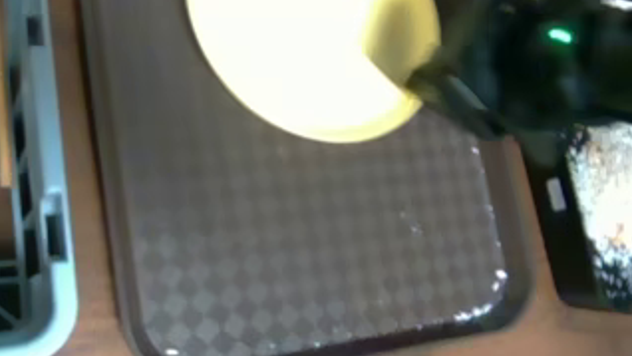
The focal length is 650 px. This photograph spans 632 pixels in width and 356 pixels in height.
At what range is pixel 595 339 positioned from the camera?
0.51 m

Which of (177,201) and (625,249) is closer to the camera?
(177,201)

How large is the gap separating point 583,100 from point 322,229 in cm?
16.9

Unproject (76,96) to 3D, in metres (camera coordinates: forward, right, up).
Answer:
(0.367, -0.141, 0.048)

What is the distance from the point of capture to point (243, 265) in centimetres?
39.2

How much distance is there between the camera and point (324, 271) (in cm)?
41.8

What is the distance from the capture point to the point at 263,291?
1.295ft

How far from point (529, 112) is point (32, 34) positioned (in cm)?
25.6

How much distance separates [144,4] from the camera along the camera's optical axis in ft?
1.32

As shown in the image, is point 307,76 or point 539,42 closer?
point 539,42

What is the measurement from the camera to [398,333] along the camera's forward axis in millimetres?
433

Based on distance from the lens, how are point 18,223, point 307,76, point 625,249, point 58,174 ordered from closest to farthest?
point 58,174, point 18,223, point 307,76, point 625,249

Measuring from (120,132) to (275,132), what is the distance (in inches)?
4.02

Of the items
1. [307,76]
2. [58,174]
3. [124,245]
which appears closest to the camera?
[58,174]

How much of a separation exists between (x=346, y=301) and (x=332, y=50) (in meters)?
0.17

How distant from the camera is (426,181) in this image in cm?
47.3

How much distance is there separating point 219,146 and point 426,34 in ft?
0.62

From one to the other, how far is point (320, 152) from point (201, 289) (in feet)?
0.41

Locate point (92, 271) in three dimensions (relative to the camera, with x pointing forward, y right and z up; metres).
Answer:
(0.347, -0.126, -0.052)

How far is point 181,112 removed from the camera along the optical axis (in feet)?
1.30

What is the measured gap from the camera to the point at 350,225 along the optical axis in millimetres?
435

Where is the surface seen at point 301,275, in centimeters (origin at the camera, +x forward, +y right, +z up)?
(40.9, -1.1, -6.2)
